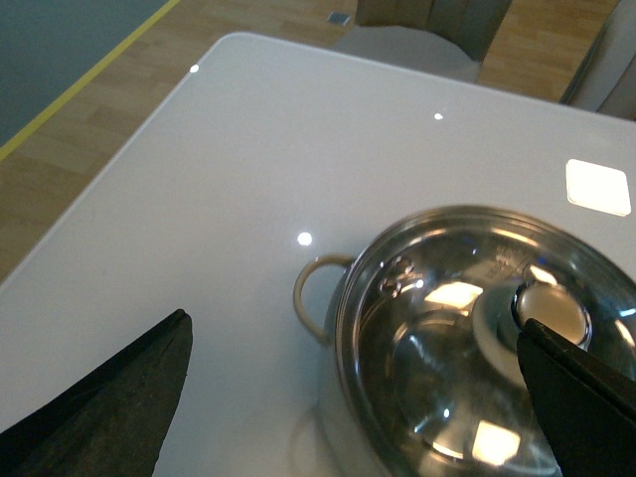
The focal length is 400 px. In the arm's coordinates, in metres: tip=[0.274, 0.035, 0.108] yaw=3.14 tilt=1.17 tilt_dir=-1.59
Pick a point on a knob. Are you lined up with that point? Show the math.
Knob: at (552, 313)
Going straight down, the gripper lands at: (300, 476)
Error right in the picture ≈ 0.128 m
Error up in the picture ≈ 0.057 m
Picture right, in the arm's axes = (cos(yaw), sin(yaw)) = (cos(3.14), sin(3.14)) = (-1.000, 0.002)
Picture up, in the arm's axes = (-sin(yaw), cos(yaw)) = (-0.002, -1.000)
Move = error right × picture right + error up × picture up = 0.128 × (-1.000, 0.002) + 0.057 × (-0.002, -1.000) = (-0.128, -0.057) m
New position = tip + move = (0.274, 0.035) + (-0.128, -0.057) = (0.146, -0.022) m
Length of the move = √((-0.128)² + (-0.057)²) = 0.140 m
Lined up (within 0.02 m)? 0.140 ≥ 0.02, so no
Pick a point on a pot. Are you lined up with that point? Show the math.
Pot: at (342, 398)
Going straight down, the gripper lands at: (300, 476)
Error right in the picture ≈ 0.020 m
Error up in the picture ≈ 0.029 m
Picture right, in the arm's axes = (cos(yaw), sin(yaw)) = (cos(3.14), sin(3.14)) = (-1.000, 0.002)
Picture up, in the arm's axes = (-sin(yaw), cos(yaw)) = (-0.002, -1.000)
Move = error right × picture right + error up × picture up = 0.020 × (-1.000, 0.002) + 0.029 × (-0.002, -1.000) = (-0.020, -0.029) m
New position = tip + move = (0.274, 0.035) + (-0.020, -0.029) = (0.254, 0.006) m
Length of the move = √((-0.020)² + (-0.029)²) = 0.035 m
Lined up (within 0.02 m)? 0.035 ≥ 0.02, so no
